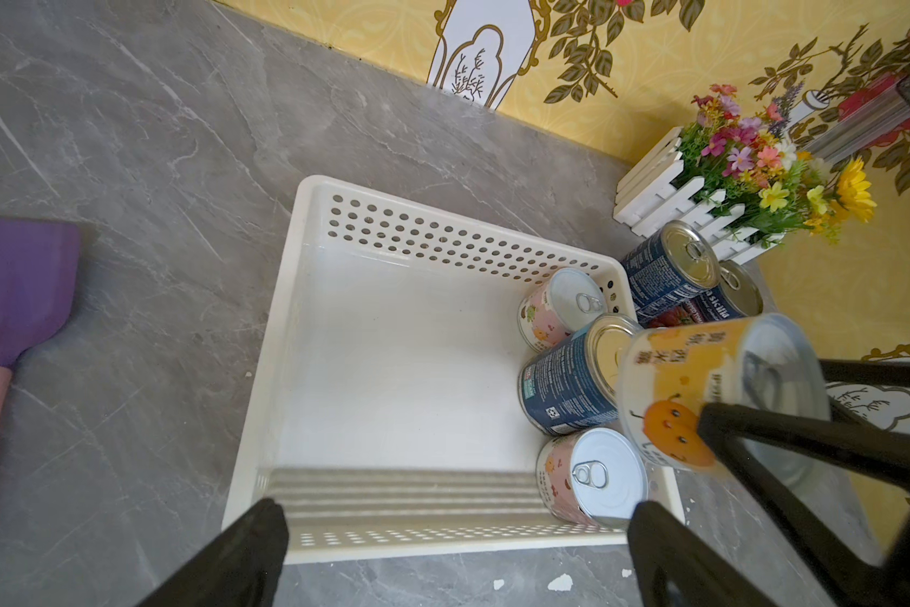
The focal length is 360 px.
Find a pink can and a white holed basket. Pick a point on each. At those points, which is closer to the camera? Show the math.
Pink can: at (562, 305), depth ≈ 37.7 cm
White holed basket: at (392, 443), depth ≈ 32.0 cm
Depths: 32.0 < 37.7
Closer to the camera: white holed basket
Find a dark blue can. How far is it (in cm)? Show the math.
Location: (670, 267)
Opposite edges: (649, 237), (684, 300)
Span in the image = √((684 − 649)² + (300 − 237)²) = 72 px
Actual span ≈ 7.8 cm
Distance = focal length × actual span ÷ span in the image = 360 × 7.8 ÷ 72 = 39.0 cm
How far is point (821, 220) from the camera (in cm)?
46.7
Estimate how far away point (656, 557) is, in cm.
8.3
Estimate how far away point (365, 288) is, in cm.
36.7
